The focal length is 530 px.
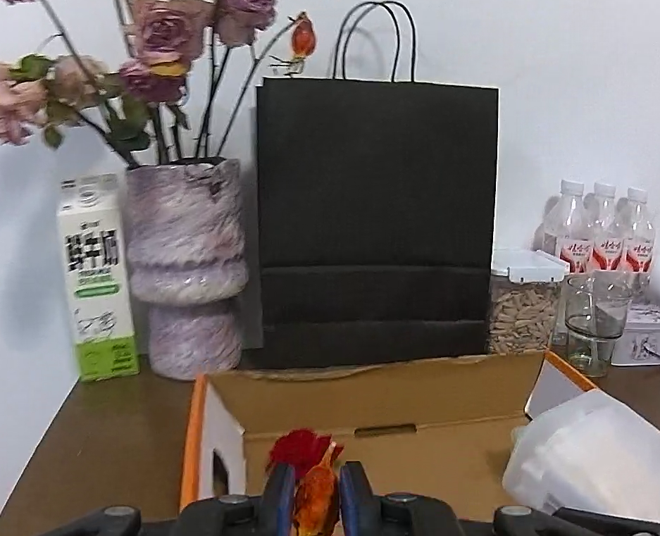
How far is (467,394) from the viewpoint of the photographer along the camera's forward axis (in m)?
0.476

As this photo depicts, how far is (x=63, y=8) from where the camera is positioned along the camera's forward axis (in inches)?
21.67

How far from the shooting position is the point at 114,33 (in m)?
0.569

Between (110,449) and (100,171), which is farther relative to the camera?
(100,171)

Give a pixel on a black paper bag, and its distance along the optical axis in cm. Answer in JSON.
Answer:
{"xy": [375, 226], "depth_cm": 55.9}

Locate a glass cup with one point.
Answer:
(593, 320)

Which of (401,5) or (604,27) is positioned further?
(604,27)

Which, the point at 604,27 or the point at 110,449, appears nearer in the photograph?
the point at 110,449

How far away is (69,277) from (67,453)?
203 millimetres

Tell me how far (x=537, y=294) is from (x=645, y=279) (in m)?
0.234

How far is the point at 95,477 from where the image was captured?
15.40 inches

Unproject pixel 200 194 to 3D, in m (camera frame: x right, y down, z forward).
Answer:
(-0.129, -0.076, 0.516)

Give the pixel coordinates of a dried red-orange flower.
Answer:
(313, 503)

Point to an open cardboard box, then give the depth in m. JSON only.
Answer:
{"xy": [378, 398], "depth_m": 0.462}

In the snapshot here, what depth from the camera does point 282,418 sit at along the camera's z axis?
1.483 ft

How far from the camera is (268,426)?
0.452 m

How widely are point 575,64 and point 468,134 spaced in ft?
0.875

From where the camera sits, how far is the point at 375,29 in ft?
2.004

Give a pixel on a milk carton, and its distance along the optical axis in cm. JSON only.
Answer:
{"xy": [98, 279], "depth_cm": 54.7}

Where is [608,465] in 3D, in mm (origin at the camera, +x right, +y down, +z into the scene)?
(105, 70, 166)

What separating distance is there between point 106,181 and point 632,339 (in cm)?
67.7

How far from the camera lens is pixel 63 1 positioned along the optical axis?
548 mm
